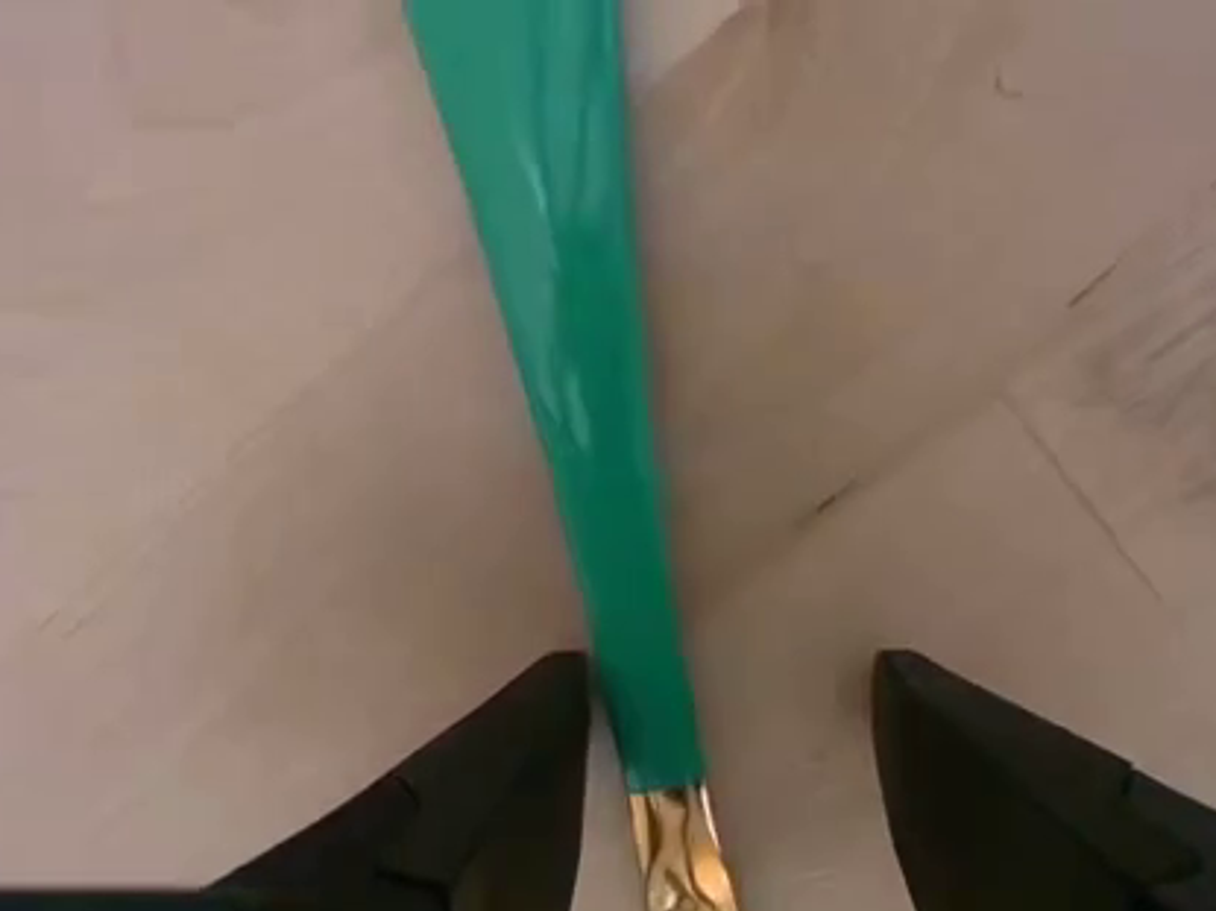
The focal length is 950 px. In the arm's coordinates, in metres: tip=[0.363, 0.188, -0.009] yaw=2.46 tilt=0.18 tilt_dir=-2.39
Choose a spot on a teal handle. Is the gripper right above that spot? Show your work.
Teal handle: at (520, 57)
Going straight down, the gripper lands at: (743, 702)
Gap right in the image ≈ -0.022 m
Gap up in the image ≈ 0.067 m
Image right, in the arm's axes = (cos(yaw), sin(yaw)) = (cos(2.46), sin(2.46)) = (-0.777, 0.630)
Image up, in the arm's axes = (-sin(yaw), cos(yaw)) = (-0.630, -0.777)
Move = gap right · image right + gap up · image up = -0.022 · (-0.777, 0.630) + 0.067 · (-0.630, -0.777) = (-0.025, -0.066) m
New position = tip + move = (0.363, 0.188) + (-0.025, -0.066) = (0.338, 0.122) m
Length of the move = √((-0.025)² + (-0.066)²) = 0.071 m
Lined up (within 0.02 m)? 0.071 ≥ 0.02, so no
